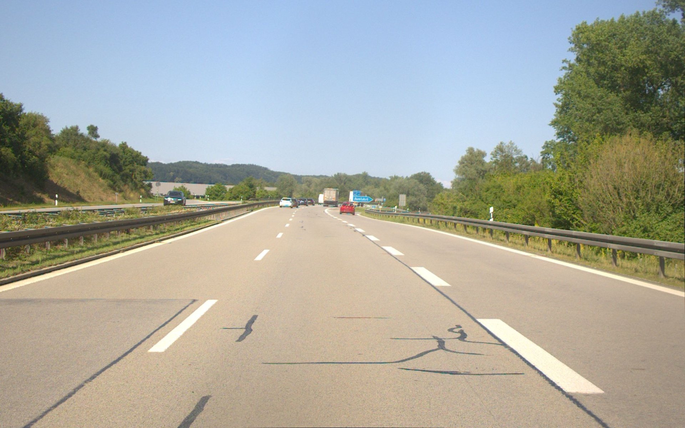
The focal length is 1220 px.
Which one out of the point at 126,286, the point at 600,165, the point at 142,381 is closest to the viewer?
the point at 142,381

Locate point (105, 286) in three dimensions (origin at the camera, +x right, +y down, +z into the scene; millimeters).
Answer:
(-3981, 1295, 20723)

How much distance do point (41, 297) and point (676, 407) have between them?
37.8 feet

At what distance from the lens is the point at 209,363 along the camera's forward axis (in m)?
11.2

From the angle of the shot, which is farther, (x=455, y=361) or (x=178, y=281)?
(x=178, y=281)

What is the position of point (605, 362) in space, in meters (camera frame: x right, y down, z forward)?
(2.52, 1.44, 11.61)

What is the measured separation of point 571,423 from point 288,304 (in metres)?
9.38

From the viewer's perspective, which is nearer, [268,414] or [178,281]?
[268,414]

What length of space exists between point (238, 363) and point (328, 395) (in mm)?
2050

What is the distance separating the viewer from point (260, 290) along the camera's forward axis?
785 inches

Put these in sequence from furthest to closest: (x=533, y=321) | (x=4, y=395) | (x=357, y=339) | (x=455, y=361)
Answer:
1. (x=533, y=321)
2. (x=357, y=339)
3. (x=455, y=361)
4. (x=4, y=395)

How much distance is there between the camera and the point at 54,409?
8.77 m

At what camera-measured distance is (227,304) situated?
17.5m

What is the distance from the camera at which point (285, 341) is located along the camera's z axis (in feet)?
42.8

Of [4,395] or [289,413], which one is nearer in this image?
[289,413]

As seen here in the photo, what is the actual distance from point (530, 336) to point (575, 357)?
176cm

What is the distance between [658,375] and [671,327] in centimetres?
436

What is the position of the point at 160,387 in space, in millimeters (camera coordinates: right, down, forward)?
(-1438, 1419, 9796)

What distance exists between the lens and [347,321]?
15142mm

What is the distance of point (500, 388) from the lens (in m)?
9.93

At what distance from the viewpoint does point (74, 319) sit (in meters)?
15.2

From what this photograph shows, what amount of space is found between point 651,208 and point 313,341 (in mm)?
52658

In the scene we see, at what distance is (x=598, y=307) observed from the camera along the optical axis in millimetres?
17465
